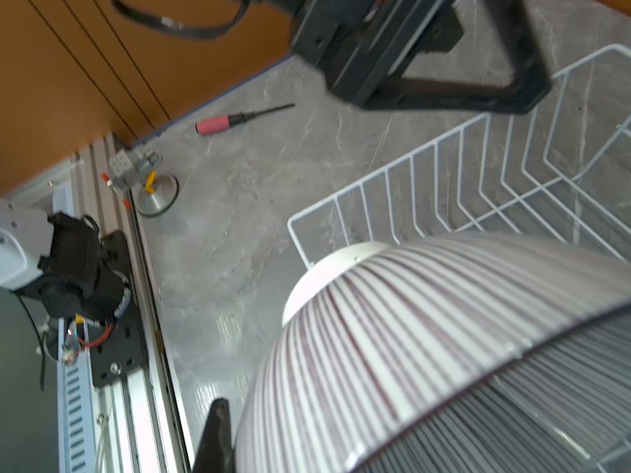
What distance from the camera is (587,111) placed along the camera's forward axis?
46.5cm

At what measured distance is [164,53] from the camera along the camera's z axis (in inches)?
20.53

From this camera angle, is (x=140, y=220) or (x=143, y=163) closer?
(x=143, y=163)

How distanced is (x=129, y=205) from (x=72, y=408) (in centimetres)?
26.7

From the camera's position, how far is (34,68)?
0.44 m

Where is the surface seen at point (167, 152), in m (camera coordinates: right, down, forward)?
(-0.247, -0.132, 0.543)

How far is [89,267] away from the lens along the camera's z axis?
344 mm

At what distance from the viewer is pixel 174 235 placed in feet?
1.54

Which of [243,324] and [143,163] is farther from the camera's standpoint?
[143,163]

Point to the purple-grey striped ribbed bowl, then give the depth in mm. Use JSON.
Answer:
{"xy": [441, 346], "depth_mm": 61}

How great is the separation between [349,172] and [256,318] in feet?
0.70

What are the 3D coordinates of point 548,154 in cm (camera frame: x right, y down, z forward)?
(25.7, -8.9, 44.7)

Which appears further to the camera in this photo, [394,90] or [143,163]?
[143,163]

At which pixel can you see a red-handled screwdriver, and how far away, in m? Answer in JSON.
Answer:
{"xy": [235, 118], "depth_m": 0.533}

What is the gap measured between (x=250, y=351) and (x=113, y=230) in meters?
0.28

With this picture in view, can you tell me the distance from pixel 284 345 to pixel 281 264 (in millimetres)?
348

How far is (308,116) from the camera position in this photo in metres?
0.53

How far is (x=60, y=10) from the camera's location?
0.41m

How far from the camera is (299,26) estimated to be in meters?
0.14
